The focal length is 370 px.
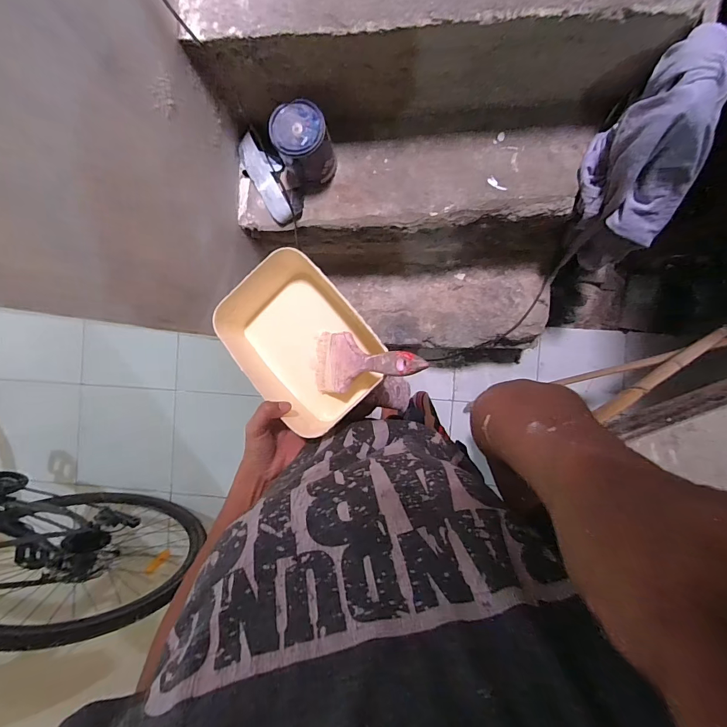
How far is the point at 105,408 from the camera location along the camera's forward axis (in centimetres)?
154.7

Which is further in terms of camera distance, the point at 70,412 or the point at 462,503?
the point at 70,412

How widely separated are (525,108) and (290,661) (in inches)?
37.64

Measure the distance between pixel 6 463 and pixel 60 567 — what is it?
0.721m

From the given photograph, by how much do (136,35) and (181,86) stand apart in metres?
0.101

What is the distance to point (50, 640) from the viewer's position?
83.1 centimetres

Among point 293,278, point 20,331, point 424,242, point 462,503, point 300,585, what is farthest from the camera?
point 20,331

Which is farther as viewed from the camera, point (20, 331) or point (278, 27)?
point (20, 331)

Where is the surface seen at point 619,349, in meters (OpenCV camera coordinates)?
(0.912, -0.051, 1.315)

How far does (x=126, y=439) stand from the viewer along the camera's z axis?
1.540 m

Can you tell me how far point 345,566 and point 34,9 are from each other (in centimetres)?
62.6

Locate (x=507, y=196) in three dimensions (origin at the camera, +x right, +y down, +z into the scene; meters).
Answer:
(0.319, -0.372, 0.821)

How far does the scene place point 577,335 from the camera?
1.405 m

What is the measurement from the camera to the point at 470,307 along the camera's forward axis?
1116 mm

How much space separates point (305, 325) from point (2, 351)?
134.4cm

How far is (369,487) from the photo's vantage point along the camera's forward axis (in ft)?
0.882

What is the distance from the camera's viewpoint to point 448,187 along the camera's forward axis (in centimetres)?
81.8

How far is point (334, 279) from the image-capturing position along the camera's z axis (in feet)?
3.864

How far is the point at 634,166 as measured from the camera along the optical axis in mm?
656

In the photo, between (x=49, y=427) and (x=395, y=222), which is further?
(x=49, y=427)

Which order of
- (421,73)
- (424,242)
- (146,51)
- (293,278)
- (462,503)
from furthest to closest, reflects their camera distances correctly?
(424,242), (421,73), (146,51), (293,278), (462,503)

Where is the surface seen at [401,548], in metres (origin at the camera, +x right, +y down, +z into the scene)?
(0.024, 0.116, 0.231)

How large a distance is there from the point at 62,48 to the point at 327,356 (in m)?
0.466
